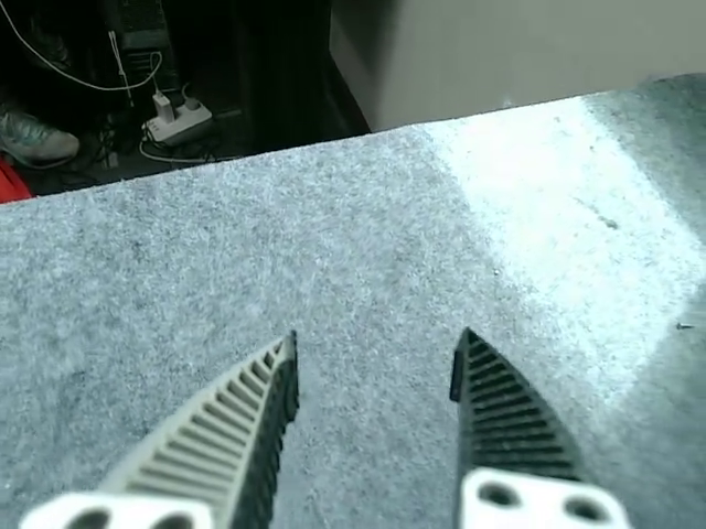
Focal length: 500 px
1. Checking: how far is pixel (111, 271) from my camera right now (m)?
~0.251 meters
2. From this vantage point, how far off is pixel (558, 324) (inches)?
~10.8 inches
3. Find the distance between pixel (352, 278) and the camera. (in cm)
~26.8 centimeters
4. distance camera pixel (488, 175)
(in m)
~0.326 meters
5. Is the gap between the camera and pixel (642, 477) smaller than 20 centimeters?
No
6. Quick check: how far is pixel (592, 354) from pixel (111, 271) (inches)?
~9.9 inches
